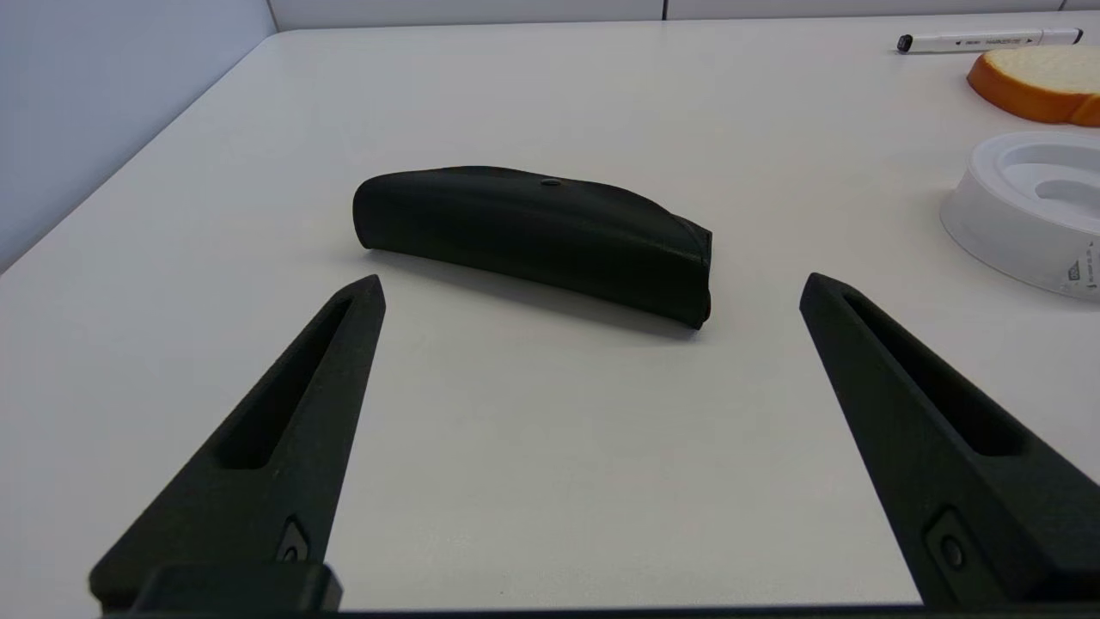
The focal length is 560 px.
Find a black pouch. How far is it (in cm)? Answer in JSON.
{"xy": [533, 236], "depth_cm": 25.5}
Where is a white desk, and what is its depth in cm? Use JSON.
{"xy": [550, 447], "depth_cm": 20.8}
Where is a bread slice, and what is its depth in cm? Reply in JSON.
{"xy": [1035, 81], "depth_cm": 39.5}
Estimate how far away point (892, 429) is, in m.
0.088
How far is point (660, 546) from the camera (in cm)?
17.9
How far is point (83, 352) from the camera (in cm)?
25.1
